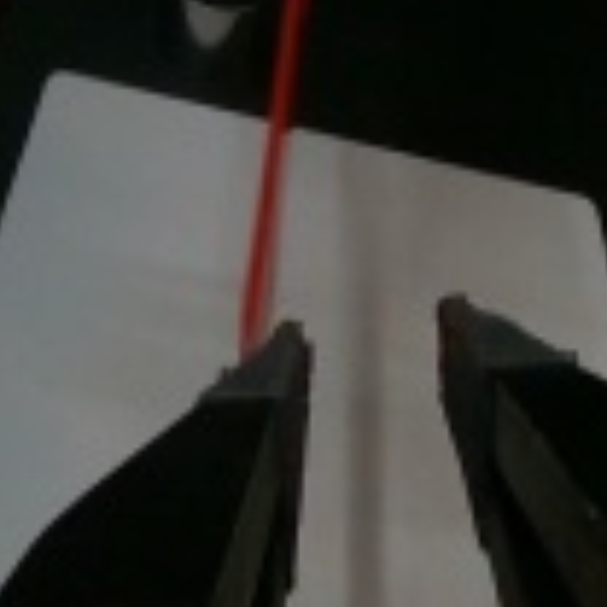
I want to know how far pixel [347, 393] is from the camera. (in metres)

about 0.367 metres

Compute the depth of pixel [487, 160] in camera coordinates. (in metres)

about 0.462 metres

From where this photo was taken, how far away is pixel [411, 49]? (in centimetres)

about 50.0 centimetres

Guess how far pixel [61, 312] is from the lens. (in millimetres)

about 360 millimetres

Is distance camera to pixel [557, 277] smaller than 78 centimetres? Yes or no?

yes

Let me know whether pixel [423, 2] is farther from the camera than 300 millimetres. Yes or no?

yes

